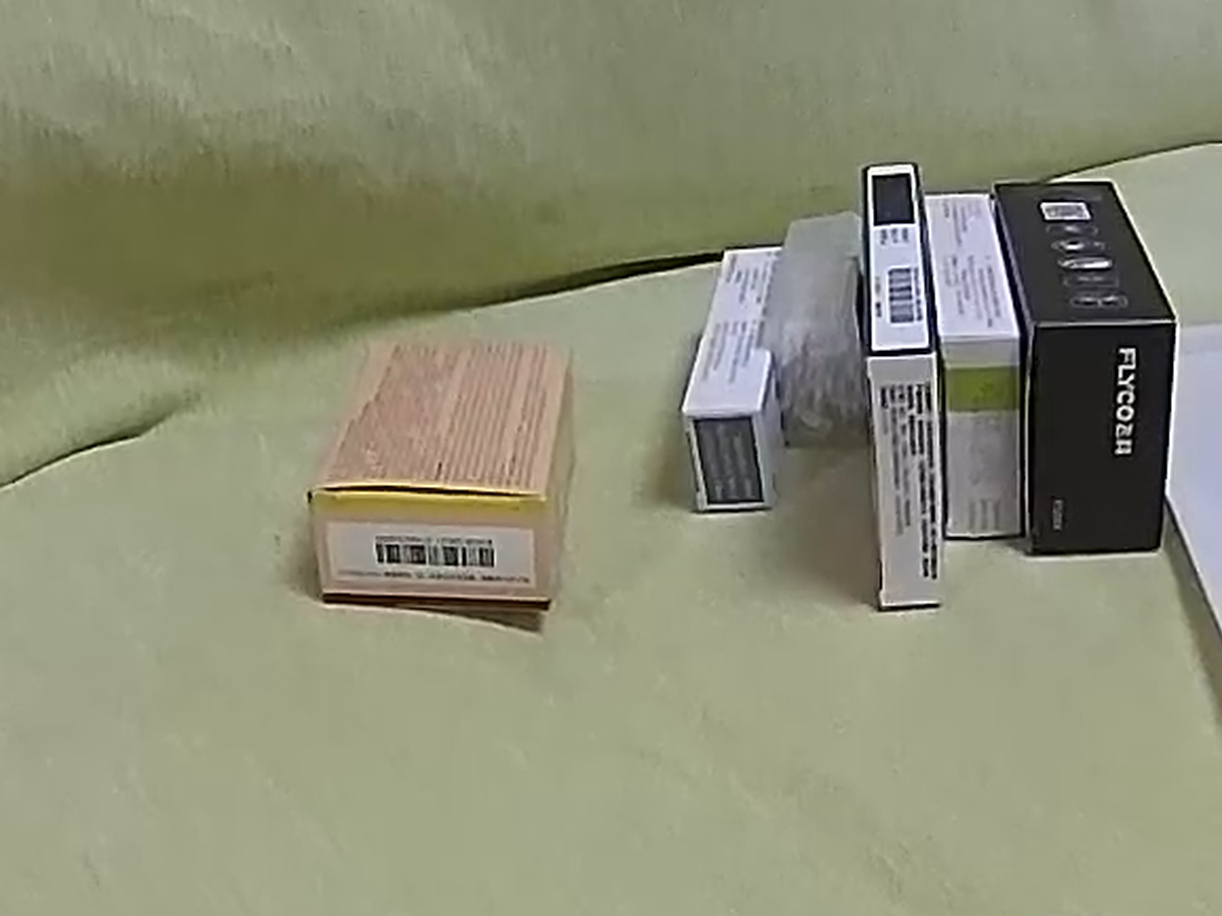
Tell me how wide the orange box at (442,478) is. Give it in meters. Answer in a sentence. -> To grasp the orange box at (442,478), the gripper must open about 0.077 meters.
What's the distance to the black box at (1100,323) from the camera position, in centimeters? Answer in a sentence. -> The camera is separated from the black box at (1100,323) by 43.1 centimeters.
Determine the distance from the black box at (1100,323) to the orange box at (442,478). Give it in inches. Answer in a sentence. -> The Euclidean distance from the black box at (1100,323) to the orange box at (442,478) measures 7.9 inches.
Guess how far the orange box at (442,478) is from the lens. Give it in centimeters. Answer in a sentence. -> The orange box at (442,478) is at a depth of 47.9 centimeters.
